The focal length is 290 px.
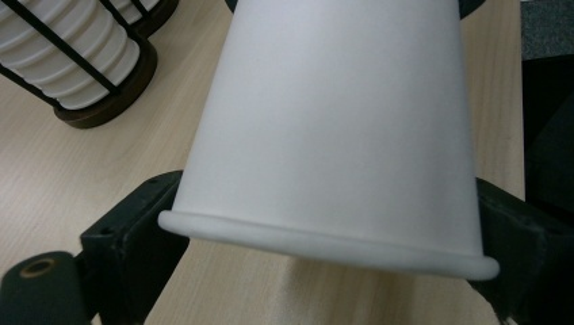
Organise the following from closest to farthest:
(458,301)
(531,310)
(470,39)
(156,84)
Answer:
(531,310), (458,301), (470,39), (156,84)

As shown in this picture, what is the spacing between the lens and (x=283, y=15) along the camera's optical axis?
6.7 cm

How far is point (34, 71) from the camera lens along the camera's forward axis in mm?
215

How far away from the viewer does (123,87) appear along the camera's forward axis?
9.62 inches

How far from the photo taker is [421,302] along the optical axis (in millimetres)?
118

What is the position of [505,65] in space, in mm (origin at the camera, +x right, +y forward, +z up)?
(117, 156, 52)

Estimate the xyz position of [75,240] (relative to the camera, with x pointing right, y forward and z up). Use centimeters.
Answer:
(-14.5, 19.9, -5.3)

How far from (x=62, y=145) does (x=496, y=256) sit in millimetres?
314

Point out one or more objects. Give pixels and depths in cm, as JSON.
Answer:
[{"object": "cup", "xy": [339, 122], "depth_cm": 5.5}]

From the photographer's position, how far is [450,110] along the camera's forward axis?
0.063m

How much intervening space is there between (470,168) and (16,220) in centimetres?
30.6

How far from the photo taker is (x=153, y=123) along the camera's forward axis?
0.230m

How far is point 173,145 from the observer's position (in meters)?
0.211

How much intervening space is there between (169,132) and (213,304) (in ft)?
0.424

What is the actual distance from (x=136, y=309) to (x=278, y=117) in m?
0.054

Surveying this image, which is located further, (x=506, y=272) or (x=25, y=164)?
(x=25, y=164)

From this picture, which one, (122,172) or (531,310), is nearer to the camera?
(531,310)

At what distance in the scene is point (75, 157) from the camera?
244 mm
